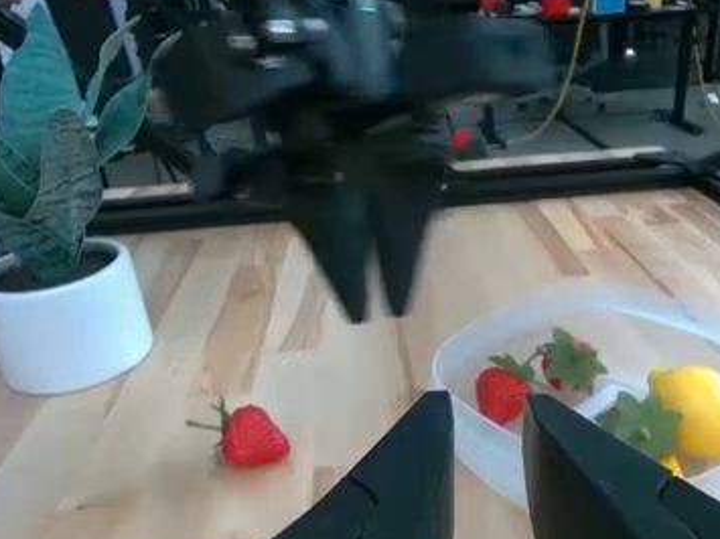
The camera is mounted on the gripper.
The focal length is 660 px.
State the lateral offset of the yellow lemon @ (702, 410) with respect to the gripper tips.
Right by 11.4 cm
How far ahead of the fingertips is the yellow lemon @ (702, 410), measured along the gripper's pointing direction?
18.3 cm
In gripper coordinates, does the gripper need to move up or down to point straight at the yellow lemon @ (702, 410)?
Down
